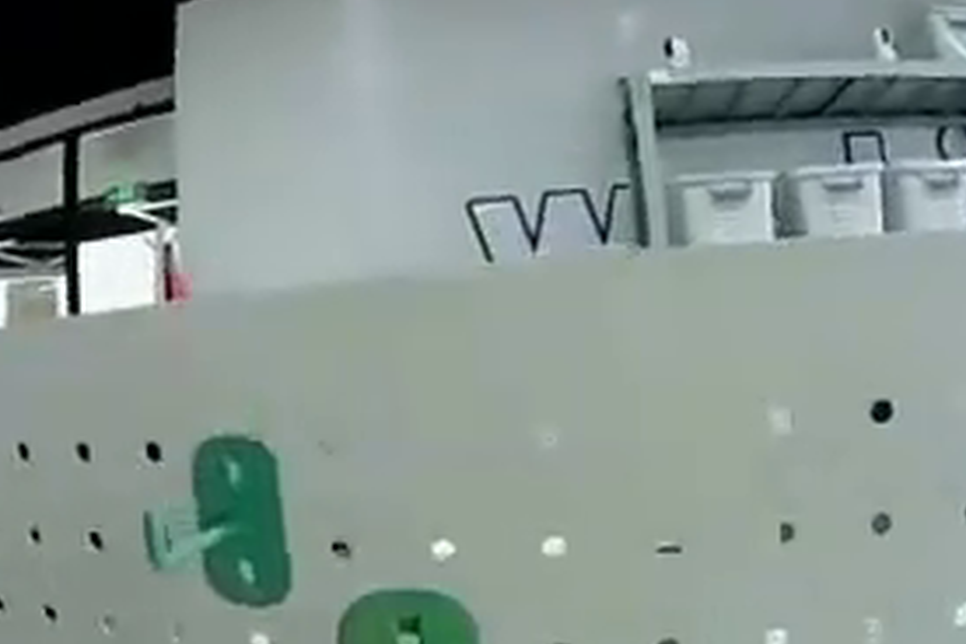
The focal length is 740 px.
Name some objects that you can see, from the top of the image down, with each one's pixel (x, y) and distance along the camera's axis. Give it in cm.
- white storage bin: [845, 197], 184.8 cm
- white storage bin: [726, 208], 190.3 cm

